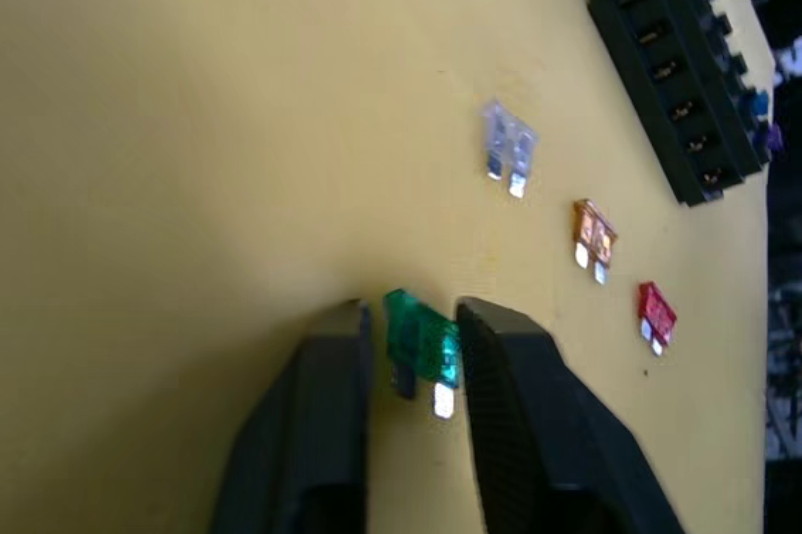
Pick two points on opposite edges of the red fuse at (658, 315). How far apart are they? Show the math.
Actual size ≈ 2.2 cm
Edges: (658, 288), (658, 354)
Size in pixels = 354 - 288 = 66 px
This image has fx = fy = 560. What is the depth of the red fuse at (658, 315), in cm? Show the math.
Depth = focal length * actual size / size in pixels = 560 * 2.2 / 66 = 18.7 cm
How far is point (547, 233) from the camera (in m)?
0.149
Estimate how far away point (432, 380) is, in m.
0.101
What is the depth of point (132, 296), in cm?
7.5
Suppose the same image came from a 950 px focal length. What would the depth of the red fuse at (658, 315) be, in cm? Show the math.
Depth = focal length * actual size / size in pixels = 950 * 2.2 / 66 = 31.7 cm
